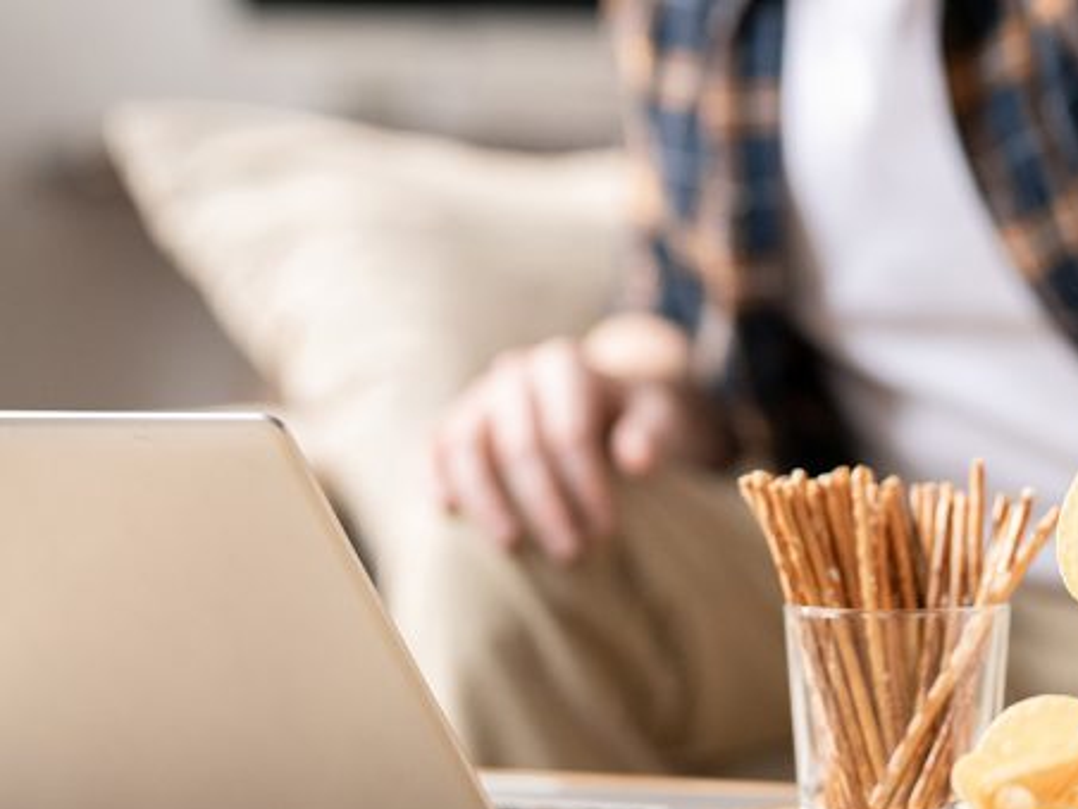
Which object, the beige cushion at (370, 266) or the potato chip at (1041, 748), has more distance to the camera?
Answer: the beige cushion
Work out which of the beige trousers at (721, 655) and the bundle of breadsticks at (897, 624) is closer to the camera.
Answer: the bundle of breadsticks
